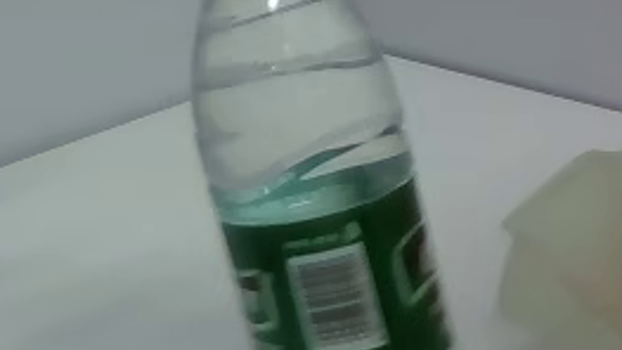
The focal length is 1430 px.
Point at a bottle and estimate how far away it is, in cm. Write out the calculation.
Location: (296, 100)
Edges: (217, 207), (413, 164)
Apparent size = √((413 - 217)² + (207 - 164)²) = 201 px
Physical size ≈ 6.1 cm
Depth = focal length × physical size / apparent size = 1430 × 6.1 / 201 = 43.4 cm
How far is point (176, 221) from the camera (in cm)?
73.0
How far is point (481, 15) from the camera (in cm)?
81.3
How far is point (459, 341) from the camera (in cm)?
54.1
